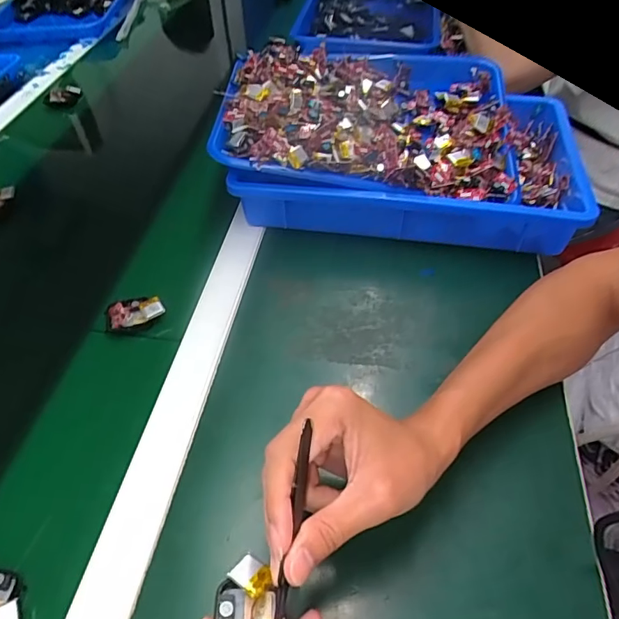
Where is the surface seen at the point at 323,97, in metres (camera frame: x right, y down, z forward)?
(0.017, -0.247, 0.581)

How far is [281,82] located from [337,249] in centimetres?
22.1

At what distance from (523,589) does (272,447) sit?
19.5cm

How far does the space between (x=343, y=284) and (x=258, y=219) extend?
0.418 ft

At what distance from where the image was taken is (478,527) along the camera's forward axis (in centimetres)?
34.4

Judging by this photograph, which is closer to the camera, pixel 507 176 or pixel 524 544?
pixel 524 544

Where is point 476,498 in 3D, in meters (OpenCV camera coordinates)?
(0.119, 0.134, 0.355)

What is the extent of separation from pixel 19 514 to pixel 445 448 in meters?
0.304

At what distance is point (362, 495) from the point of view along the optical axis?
0.273 metres

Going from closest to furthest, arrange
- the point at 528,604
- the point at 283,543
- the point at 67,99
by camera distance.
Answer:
the point at 283,543, the point at 528,604, the point at 67,99

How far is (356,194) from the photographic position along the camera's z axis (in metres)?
0.504

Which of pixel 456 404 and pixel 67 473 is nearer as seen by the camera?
pixel 456 404

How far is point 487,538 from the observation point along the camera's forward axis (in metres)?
0.340

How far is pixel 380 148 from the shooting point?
1.685 feet

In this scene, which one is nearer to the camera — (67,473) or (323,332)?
(67,473)

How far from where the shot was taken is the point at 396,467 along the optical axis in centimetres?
28.7

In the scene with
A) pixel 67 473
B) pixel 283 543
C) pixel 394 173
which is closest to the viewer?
pixel 283 543

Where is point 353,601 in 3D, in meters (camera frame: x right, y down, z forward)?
(0.028, 0.187, 0.319)

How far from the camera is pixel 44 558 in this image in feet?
1.137

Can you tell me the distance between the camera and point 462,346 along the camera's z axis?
17.78 inches

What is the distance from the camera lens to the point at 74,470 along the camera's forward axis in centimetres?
39.0

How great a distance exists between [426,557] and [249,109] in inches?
17.56

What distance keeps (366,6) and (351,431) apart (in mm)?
883
